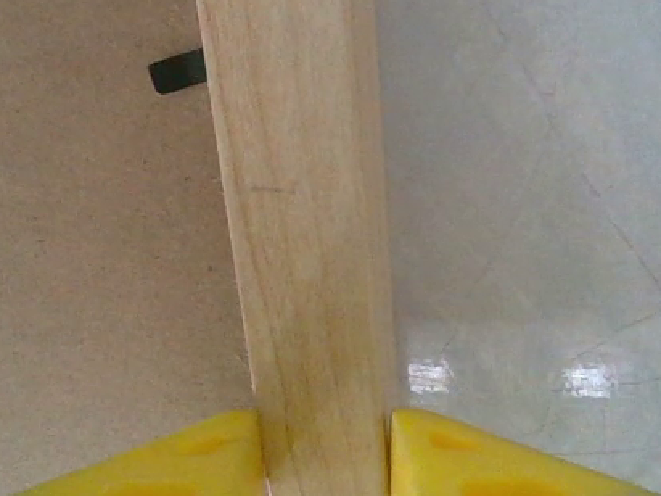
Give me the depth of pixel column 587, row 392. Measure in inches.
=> 4.4 inches
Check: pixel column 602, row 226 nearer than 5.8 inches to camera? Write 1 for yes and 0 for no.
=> 1
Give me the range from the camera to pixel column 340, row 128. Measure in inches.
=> 3.1 inches
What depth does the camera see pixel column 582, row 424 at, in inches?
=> 4.5 inches
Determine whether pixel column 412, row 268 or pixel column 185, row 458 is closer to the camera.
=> pixel column 185, row 458
